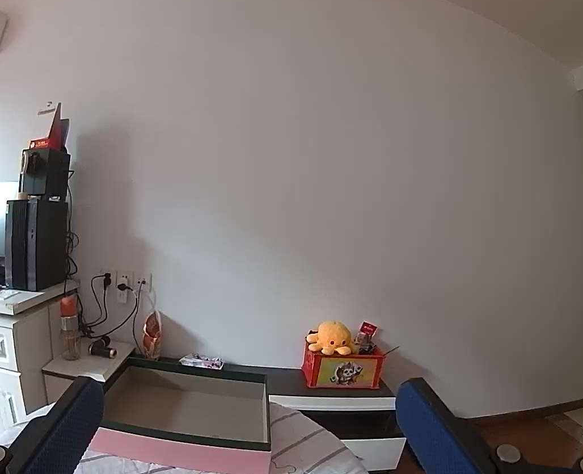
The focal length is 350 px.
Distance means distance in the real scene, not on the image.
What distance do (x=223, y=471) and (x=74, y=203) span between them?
1462 millimetres

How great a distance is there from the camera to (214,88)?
1500mm

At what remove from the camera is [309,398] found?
1273mm

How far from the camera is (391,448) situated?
48.74 inches

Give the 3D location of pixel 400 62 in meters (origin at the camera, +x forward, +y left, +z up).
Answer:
(1.625, -0.589, 0.924)

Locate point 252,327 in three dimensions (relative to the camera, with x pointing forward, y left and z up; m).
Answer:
(1.538, 0.173, -0.409)

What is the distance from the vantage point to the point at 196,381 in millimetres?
610

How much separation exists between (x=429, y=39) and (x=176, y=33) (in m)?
1.35

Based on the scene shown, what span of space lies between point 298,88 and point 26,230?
1.33 metres

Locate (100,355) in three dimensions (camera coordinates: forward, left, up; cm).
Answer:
(125.0, 80.0, -48.4)

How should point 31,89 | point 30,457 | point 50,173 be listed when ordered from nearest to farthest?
point 30,457 < point 50,173 < point 31,89

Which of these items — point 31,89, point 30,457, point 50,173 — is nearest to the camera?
point 30,457

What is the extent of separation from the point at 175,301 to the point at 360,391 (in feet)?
2.99

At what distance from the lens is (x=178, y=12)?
146.6 centimetres

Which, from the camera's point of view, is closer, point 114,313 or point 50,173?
point 50,173

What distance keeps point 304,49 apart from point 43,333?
1727mm

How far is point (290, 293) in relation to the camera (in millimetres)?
1558

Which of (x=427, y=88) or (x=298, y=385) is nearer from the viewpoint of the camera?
(x=298, y=385)

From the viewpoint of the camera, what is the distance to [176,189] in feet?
4.86

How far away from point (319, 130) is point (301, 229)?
1.533ft

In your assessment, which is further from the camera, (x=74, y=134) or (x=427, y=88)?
(x=427, y=88)

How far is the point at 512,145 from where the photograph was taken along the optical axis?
1728 millimetres

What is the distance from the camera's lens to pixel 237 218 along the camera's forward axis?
1523mm
